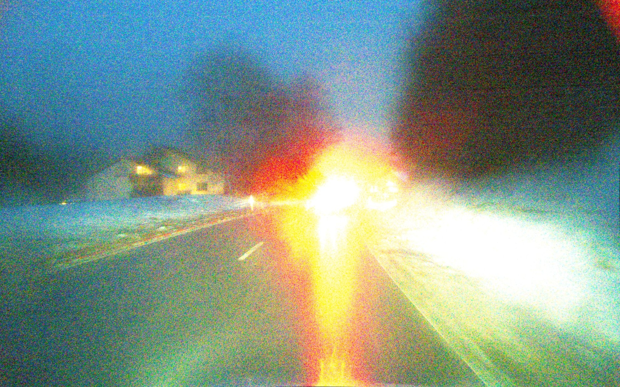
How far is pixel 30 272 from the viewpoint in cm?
908

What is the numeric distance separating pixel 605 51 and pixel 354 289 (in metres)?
8.68

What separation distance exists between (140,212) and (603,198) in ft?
60.0

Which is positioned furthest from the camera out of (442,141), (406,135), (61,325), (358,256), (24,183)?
(24,183)

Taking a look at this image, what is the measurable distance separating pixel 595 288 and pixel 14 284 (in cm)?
850

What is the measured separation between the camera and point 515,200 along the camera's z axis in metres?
12.8

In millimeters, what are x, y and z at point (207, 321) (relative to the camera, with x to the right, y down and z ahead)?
(-1302, 1505, 6286)

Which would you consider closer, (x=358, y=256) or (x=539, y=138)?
(x=358, y=256)

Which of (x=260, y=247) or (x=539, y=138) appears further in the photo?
(x=539, y=138)

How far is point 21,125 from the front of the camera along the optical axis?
49.1m

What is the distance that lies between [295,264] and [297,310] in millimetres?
4095

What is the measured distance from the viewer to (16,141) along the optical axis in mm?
47477

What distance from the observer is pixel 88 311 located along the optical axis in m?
6.53

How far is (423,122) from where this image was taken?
34898mm

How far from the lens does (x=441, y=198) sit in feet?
70.3

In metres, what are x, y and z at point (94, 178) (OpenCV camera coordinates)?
(-33.52, -1.78, 79.22)

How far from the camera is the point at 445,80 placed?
24502 millimetres

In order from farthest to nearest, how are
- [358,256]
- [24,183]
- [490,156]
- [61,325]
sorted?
1. [24,183]
2. [490,156]
3. [358,256]
4. [61,325]

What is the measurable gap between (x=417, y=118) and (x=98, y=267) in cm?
2873

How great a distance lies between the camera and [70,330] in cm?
568

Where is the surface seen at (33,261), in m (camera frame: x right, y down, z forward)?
(-5.25, 1.26, 9.72)

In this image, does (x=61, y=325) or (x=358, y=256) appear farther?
(x=358, y=256)

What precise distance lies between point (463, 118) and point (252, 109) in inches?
1251
